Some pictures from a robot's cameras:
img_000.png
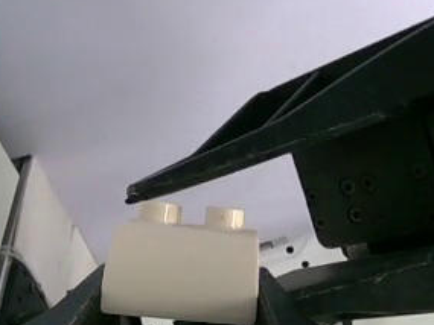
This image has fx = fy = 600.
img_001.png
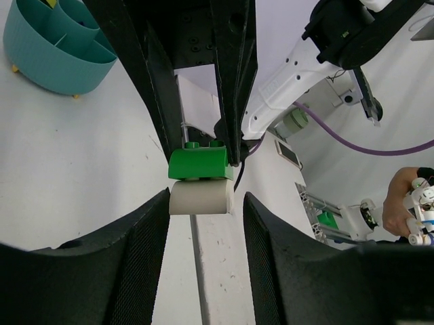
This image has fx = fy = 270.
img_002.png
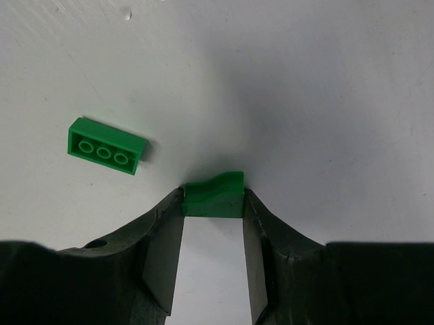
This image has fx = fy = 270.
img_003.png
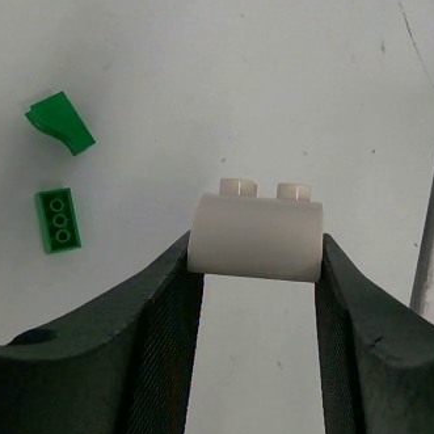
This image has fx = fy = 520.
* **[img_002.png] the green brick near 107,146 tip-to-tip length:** 3.2cm
